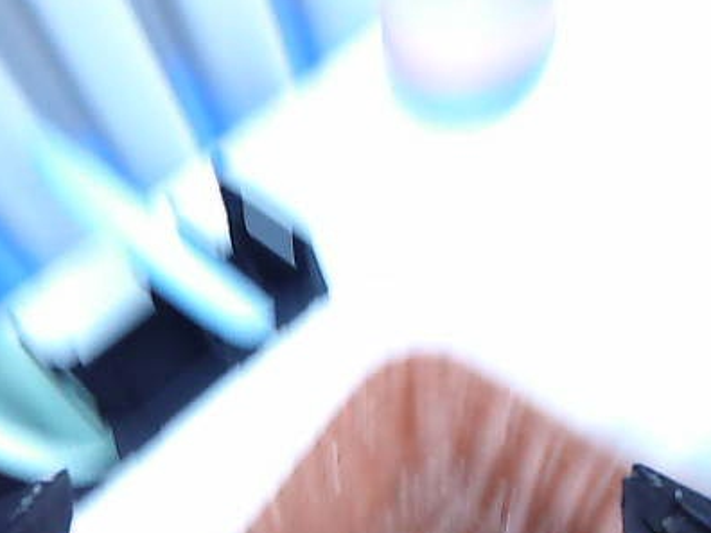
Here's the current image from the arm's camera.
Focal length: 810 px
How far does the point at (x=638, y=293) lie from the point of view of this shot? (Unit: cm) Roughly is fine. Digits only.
58
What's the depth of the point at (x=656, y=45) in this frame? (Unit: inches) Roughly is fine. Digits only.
30
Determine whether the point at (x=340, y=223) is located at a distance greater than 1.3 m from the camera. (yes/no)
no
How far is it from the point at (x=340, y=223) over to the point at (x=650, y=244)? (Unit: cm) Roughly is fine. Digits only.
25
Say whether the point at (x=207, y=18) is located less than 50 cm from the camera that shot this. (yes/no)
no
